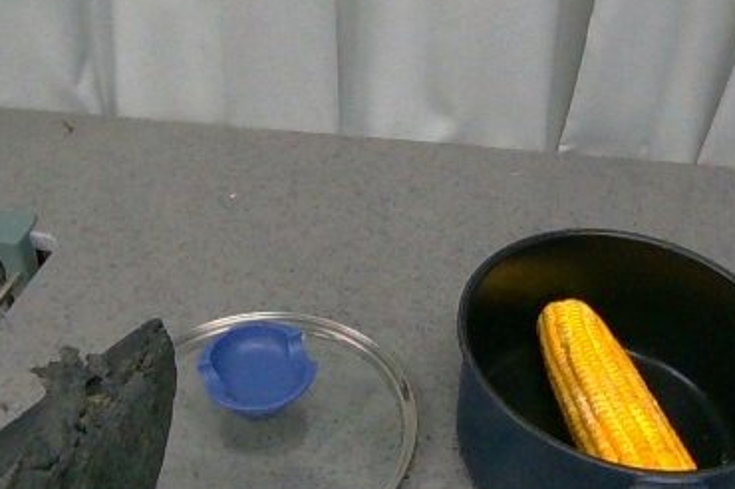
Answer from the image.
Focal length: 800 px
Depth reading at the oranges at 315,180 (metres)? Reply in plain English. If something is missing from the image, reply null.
null
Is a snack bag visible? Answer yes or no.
No
How far apart are the jaw tips and the pot at 587,472 (metres)? Reply in plain English. If something is missing from the image, reply null.
The Euclidean distance from the gripper fingertips to the pot at 587,472 is 0.257 m.
